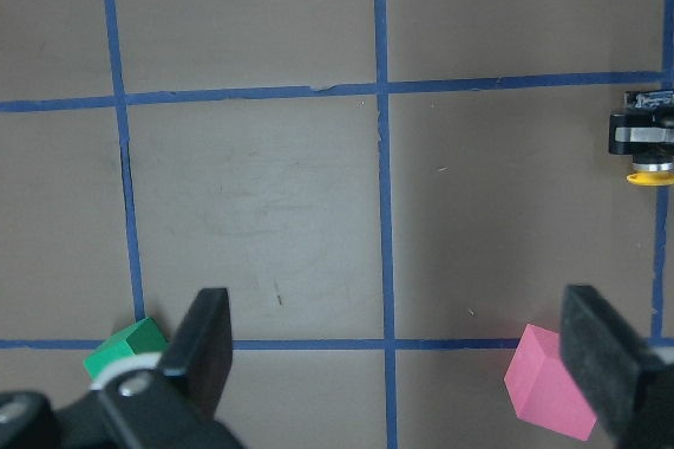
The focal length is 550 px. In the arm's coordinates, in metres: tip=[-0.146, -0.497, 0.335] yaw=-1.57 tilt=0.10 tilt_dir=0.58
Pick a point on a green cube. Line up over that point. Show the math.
Green cube: pixel (142, 337)
Where the gripper would land: (399, 162)
Gap right in the image ≈ -0.236 m
Gap up in the image ≈ -0.160 m
Image right, in the arm's axes = (cos(yaw), sin(yaw)) = (cos(-1.57), sin(-1.57)) = (0.001, -1.000)
Image up, in the arm's axes = (-sin(yaw), cos(yaw)) = (1.000, 0.001)
Move = gap right × image right + gap up × image up = -0.236 × (0.001, -1.000) + (-0.160) × (1.000, 0.001) = (-0.160, 0.236) m
Goal = tip + move = (-0.146, -0.497) + (-0.160, 0.236) = (-0.306, -0.261) m
Distance to move = √((-0.160)² + 0.236²) = 0.285 m
Already lined up (within 0.02 m)? 0.285 ≥ 0.02, so no
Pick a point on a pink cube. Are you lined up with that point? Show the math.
Pink cube: pixel (543, 392)
Where the gripper would land: (399, 162)
Gap right in the image ≈ 0.117 m
Gap up in the image ≈ -0.183 m
Image right, in the arm's axes = (cos(yaw), sin(yaw)) = (cos(-1.57), sin(-1.57)) = (0.001, -1.000)
Image up, in the arm's axes = (-sin(yaw), cos(yaw)) = (1.000, 0.001)
Move = gap right × image right + gap up × image up = 0.117 × (0.001, -1.000) + (-0.183) × (1.000, 0.001) = (-0.183, -0.117) m
Goal = tip + move = (-0.146, -0.497) + (-0.183, -0.117) = (-0.329, -0.614) m
Distance to move = √((-0.183)² + (-0.117)²) = 0.217 m
Lined up (within 0.02 m)? 0.217 ≥ 0.02, so no
